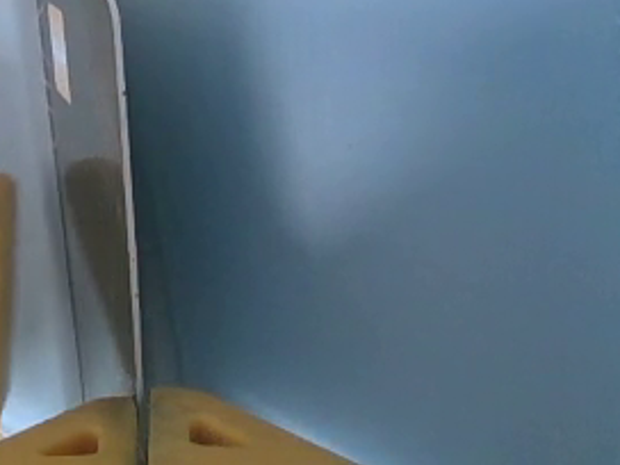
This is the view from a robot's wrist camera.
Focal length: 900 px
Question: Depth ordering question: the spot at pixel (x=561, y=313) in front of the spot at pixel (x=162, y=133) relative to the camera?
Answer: Yes

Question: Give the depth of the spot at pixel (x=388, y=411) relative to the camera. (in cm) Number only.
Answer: 10.3

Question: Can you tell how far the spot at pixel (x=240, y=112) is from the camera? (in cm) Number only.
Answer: 9.8

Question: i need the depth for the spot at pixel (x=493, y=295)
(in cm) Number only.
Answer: 8.6

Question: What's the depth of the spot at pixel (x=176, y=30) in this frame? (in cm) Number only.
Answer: 10.1

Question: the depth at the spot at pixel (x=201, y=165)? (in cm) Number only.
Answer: 10.5

